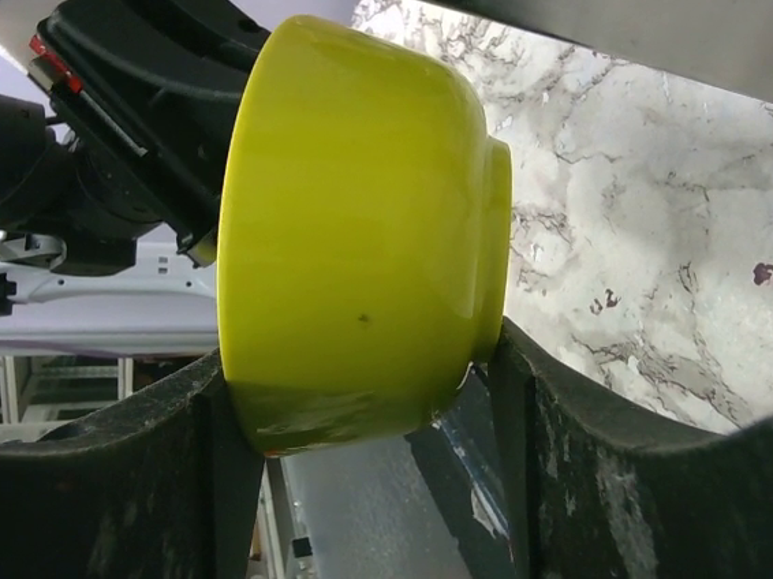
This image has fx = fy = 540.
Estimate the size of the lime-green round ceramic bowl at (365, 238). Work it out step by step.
Physical size ≈ 8.5 cm
Edge pixels: (350, 440), (376, 39)
Apparent size = √((376 − 350)² + (440 − 39)²) = 402 px
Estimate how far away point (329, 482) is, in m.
0.729
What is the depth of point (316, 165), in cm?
9.5
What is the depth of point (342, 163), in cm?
9.6
